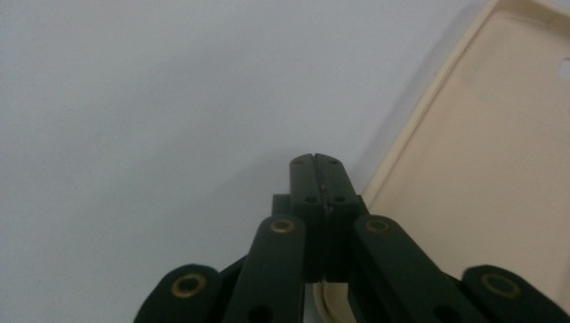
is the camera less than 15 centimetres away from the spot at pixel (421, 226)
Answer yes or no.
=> Yes.
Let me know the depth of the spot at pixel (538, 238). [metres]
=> About 0.092 metres from the camera.
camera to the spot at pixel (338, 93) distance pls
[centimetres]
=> Approximately 12.9 centimetres.
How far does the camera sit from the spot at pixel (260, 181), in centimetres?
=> The depth is 11.5 centimetres.
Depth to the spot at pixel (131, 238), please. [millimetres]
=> 108 millimetres.
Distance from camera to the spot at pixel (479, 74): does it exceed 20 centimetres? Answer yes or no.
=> No.
